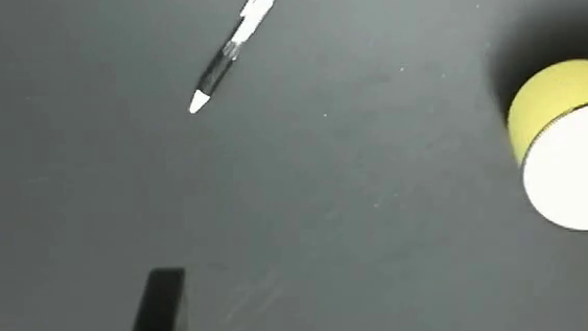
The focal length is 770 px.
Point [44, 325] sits 69.9cm from the camera.
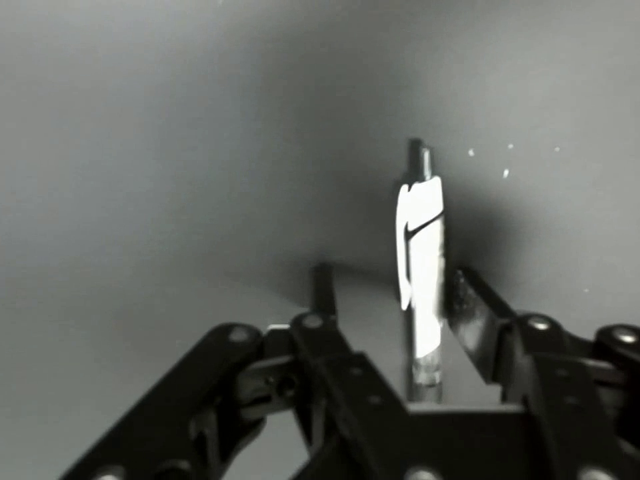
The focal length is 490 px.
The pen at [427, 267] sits 16.4cm from the camera.
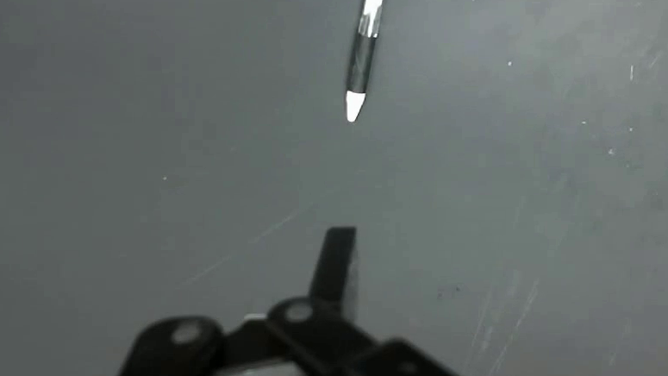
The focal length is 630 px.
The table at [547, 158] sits 38.7cm from the camera.
